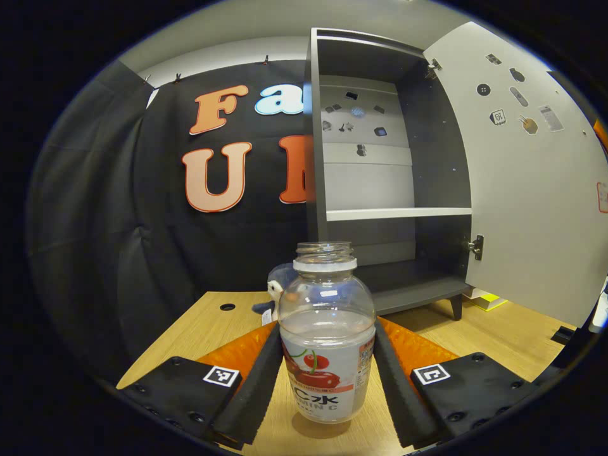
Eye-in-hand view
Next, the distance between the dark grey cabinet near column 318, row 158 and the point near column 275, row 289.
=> 0.31 meters
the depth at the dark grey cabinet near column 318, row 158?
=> 0.32 meters
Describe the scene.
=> A gripper with two dark fingers is positioned around a clear bottle on a wooden surface. Behind it is a dark grey cabinet with its door open, with stickers inside. Large colourful letters hang against a black curtain on the left.
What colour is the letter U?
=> The letter U is orange.
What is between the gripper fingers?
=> A clear bottle with a label
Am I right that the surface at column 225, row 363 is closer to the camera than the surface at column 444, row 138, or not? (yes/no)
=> Yes
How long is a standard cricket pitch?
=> A standard cricket pitch is 22 yards long, or about 20 metres.
